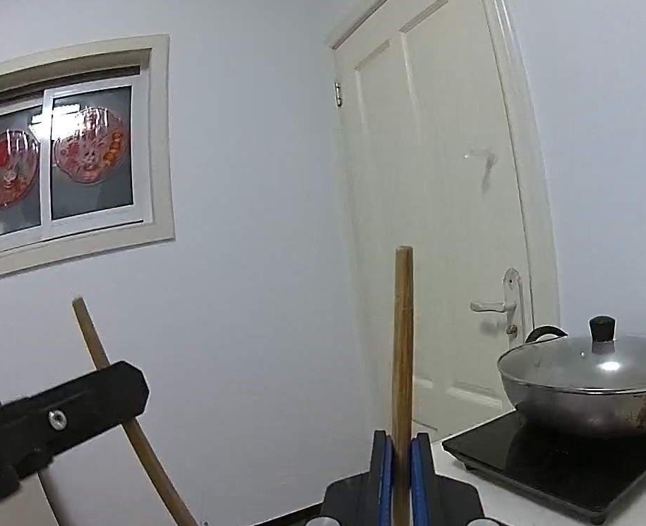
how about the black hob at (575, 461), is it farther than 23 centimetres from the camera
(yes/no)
yes

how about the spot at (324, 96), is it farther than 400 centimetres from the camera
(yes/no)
no

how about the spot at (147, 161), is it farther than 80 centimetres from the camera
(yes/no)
yes

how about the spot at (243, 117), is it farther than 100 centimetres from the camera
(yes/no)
yes

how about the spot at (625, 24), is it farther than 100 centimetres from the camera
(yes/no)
no

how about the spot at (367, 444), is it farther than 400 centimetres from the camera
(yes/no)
no

